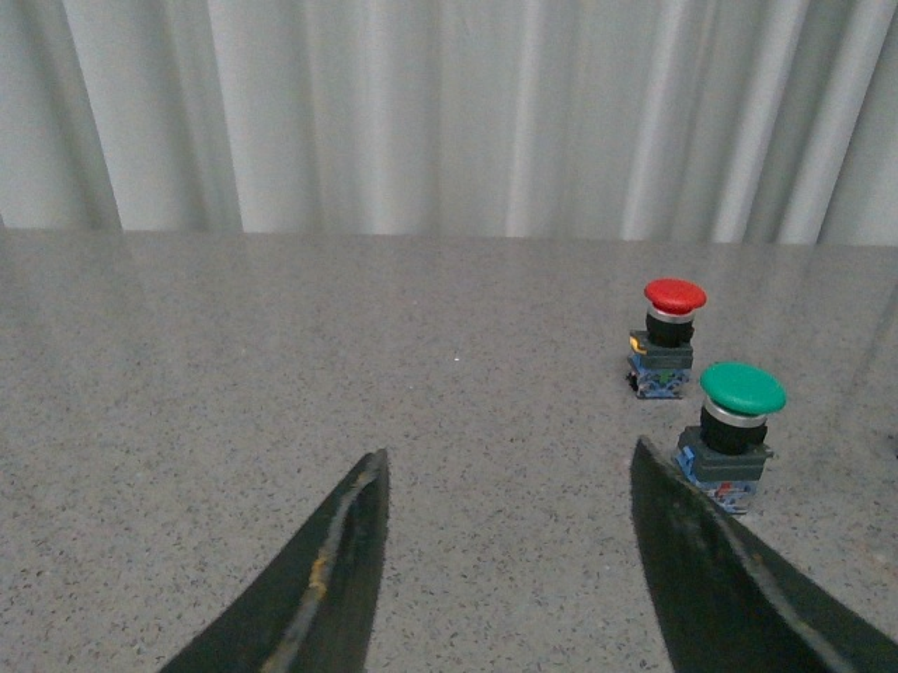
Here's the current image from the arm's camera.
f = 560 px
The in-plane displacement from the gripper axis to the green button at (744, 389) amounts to 13.3 cm right and 8.3 cm down.
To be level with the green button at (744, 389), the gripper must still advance 14.3 cm.
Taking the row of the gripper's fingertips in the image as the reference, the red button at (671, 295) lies above it.
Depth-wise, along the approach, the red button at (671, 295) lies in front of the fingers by 24.4 cm.
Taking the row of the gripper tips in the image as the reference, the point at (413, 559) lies below it.
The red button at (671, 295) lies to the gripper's right.
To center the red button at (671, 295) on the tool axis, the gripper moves 13.2 cm right and 8.0 cm down.
